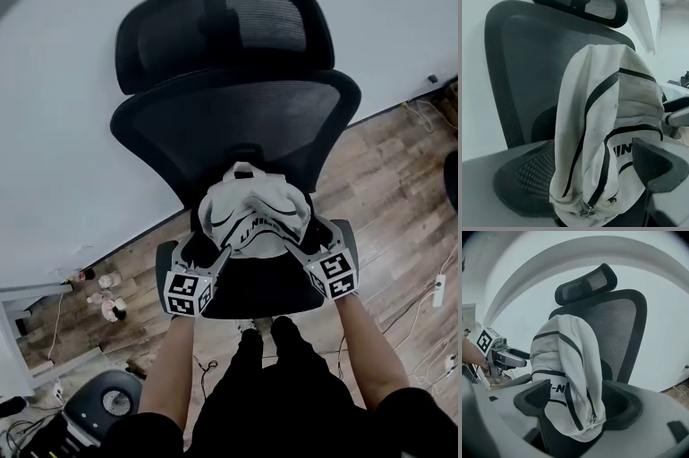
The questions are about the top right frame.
which is nearer, the spot at pixel [654, 57] or the spot at pixel [618, 27] The spot at pixel [618, 27]
Between the spot at pixel [555, 91] and the spot at pixel [660, 70], which is at greater depth? The spot at pixel [660, 70]
What distance separates the spot at pixel [555, 91] from the spot at pixel [685, 41] in m? 3.65 metres
At what distance from the camera does the spot at pixel [685, 41] appear in m? 1.33 metres
Measure the straight-line distance from the spot at pixel [655, 60] to the spot at pixel [654, 57]. In m, please. 0.07 metres
